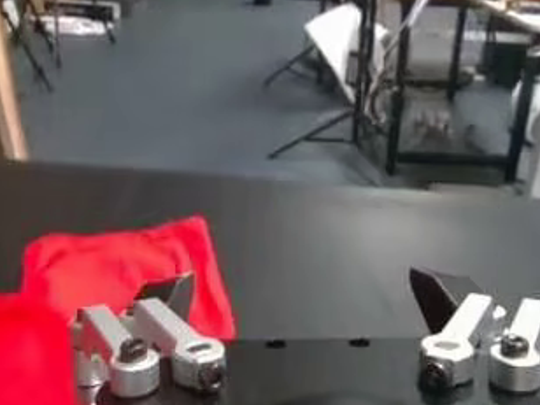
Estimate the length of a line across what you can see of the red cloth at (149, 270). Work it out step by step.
Real span ≈ 15.0 cm
Opposite edges: (24, 255), (221, 280)
Span in the image = √((221 - 24)² + (280 - 255)²) = 199 px
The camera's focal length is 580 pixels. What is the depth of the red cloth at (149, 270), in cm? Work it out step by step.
Distance = focal length · real span / span in the image = 580 · 15.0 / 199 = 43.7 cm
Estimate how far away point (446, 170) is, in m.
2.390
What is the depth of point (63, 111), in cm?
300.8
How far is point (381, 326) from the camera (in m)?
0.395
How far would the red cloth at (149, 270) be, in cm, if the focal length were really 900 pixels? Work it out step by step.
Distance = focal length · real span / span in the image = 900 · 15.0 / 199 = 67.8 cm
